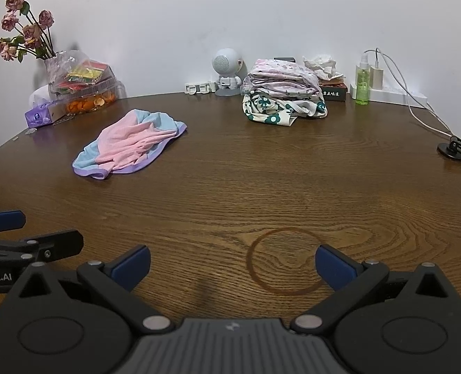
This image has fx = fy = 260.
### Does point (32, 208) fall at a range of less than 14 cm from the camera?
No.

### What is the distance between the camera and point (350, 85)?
Roughly 60.1 cm.

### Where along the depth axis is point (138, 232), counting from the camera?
Roughly 26.7 cm.

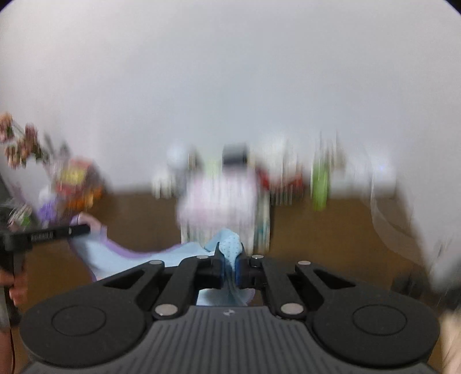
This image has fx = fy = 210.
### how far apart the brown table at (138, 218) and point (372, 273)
Roughly 57.1 cm.

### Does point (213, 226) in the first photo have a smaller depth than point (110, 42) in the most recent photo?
Yes.

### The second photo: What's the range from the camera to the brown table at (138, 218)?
Roughly 56.9 cm.

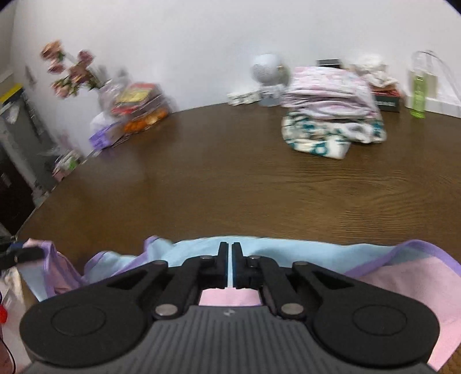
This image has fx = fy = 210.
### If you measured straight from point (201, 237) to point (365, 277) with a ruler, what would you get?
Roughly 18.7 cm.

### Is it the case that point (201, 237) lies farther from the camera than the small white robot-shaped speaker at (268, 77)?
No.

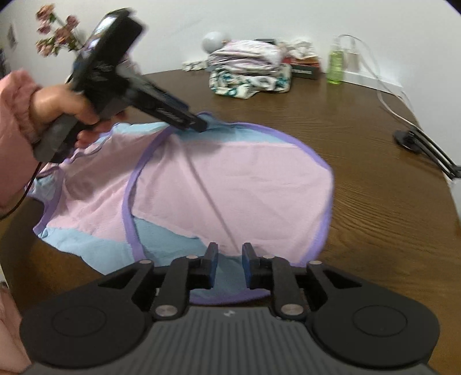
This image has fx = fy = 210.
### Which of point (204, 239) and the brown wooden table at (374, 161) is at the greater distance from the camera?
The brown wooden table at (374, 161).

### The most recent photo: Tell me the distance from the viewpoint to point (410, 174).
Roughly 20.9 cm.

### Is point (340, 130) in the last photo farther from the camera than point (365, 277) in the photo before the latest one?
Yes.

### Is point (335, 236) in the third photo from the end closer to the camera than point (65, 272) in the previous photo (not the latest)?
No.

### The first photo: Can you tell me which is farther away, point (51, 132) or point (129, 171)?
Point (51, 132).

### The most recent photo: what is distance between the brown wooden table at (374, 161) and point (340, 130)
Roughly 7.7 cm.

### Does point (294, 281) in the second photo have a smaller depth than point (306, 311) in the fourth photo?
No.

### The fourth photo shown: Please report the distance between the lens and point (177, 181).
Roughly 24.7 cm.

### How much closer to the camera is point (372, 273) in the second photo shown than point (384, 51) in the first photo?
25.6 cm.

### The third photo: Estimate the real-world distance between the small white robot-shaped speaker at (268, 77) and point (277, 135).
Roughly 18.3 cm.

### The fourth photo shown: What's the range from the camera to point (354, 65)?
Roughly 41.1 cm.

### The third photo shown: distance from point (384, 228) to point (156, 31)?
Roughly 80.2 cm.

